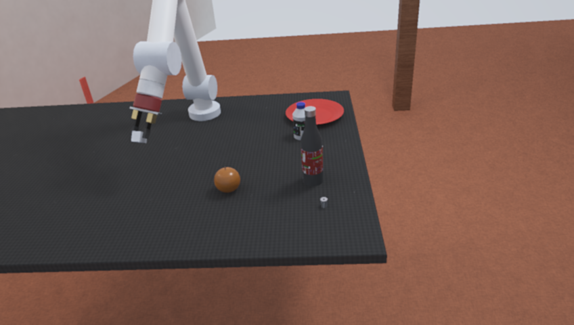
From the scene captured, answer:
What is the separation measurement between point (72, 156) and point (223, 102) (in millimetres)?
607

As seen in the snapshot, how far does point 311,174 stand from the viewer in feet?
4.011

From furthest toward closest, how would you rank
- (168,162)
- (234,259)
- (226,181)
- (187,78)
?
(187,78) → (168,162) → (226,181) → (234,259)

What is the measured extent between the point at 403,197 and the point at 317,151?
5.030ft

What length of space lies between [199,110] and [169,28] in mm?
440

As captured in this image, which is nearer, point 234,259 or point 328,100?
point 234,259

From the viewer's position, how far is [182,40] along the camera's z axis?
4.806ft

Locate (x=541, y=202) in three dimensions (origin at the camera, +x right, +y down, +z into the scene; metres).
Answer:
(1.441, 0.225, 2.452)

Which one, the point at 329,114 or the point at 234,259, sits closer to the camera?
the point at 234,259

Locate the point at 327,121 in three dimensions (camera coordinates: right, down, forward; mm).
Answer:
(146, -146, 1547)

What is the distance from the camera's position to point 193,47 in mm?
1498

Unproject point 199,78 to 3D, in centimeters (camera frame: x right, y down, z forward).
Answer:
(-32.0, -30.5, 158.0)

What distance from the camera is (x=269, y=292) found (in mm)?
2033

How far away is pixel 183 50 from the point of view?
58.84 inches

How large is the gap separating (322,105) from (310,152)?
53.8cm

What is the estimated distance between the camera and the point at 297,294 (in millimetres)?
2012

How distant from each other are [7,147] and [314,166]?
1163 mm

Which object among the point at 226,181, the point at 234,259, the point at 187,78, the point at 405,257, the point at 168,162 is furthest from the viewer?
the point at 405,257

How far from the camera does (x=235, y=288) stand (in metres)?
2.065

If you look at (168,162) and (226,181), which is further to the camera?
(168,162)

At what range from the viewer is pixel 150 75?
1209 mm

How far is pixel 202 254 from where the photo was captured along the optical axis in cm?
103.7

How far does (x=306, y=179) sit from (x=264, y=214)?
0.562ft
